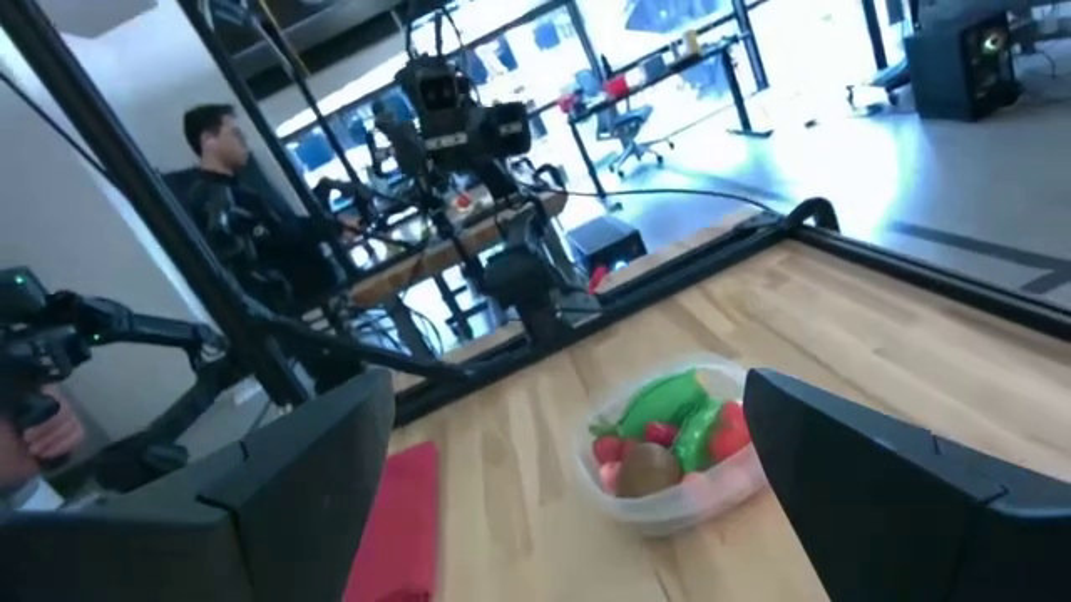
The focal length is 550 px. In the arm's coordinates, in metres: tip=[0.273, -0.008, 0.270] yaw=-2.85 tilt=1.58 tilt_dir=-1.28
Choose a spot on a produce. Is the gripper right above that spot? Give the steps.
Produce: pixel (668, 432)
Where the gripper would land: below the image
Offset right in the image ≈ 0.006 m
Offset up in the image ≈ 0.298 m
Image right, in the arm's axes = (cos(yaw), sin(yaw)) = (cos(-2.85), sin(-2.85)) = (-0.958, -0.287)
Image up, in the arm's axes = (-sin(yaw), cos(yaw)) = (0.287, -0.958)
Move = offset right · image right + offset up · image up = 0.006 · (-0.958, -0.287) + 0.298 · (0.287, -0.958) = (0.080, -0.287) m
New position = tip + move = (0.273, -0.008) + (0.080, -0.287) = (0.353, -0.295) m
Distance to move = √(0.080² + (-0.287)²) = 0.298 m
Lined up (within 0.02 m)? 0.298 ≥ 0.02, so no
